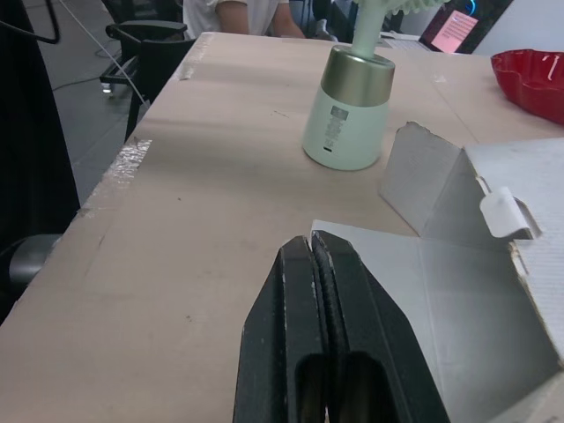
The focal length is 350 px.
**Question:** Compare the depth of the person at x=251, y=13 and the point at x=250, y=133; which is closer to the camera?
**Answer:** the point at x=250, y=133

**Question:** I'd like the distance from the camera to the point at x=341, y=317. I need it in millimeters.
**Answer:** about 64 mm

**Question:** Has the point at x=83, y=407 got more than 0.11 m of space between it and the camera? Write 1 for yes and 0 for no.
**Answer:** 1

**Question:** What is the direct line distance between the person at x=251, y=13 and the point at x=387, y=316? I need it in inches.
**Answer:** about 40.6 in

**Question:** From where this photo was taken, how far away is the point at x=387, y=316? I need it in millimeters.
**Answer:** about 66 mm

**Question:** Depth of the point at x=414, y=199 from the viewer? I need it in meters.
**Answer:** about 0.274 m

